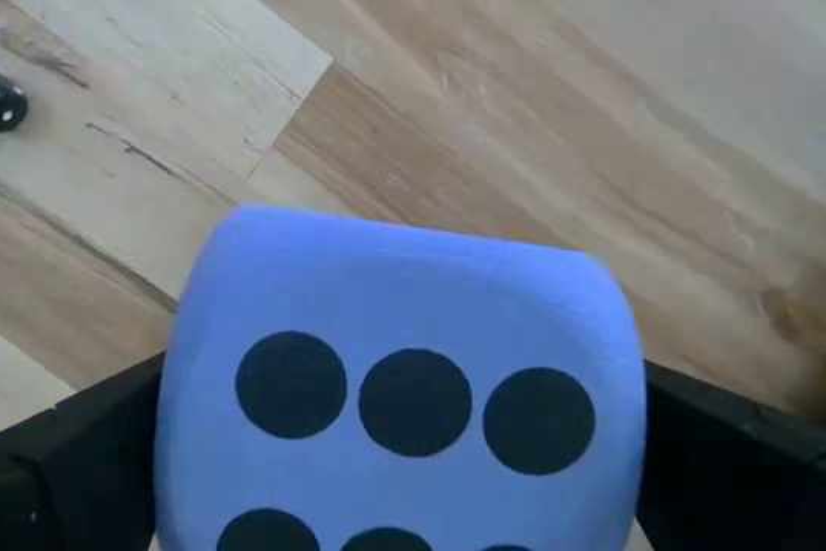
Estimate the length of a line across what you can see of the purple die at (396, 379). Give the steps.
Physical size ≈ 7.0 cm
Endpoints: (163, 379), (644, 379)
Apparent size = 644 − 163 = 481 px
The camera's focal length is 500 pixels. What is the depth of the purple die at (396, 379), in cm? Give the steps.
Distance from the camera = focal length × physical size ÷ apparent size = 500 × 7.0 ÷ 481 = 7.3 cm
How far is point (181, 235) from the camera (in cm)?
15.2
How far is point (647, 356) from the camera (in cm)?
15.5
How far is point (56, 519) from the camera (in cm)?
6.1
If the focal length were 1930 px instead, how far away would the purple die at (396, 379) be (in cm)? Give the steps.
Distance from the camera = focal length × physical size ÷ apparent size = 1930 × 7.0 ÷ 481 = 28.1 cm
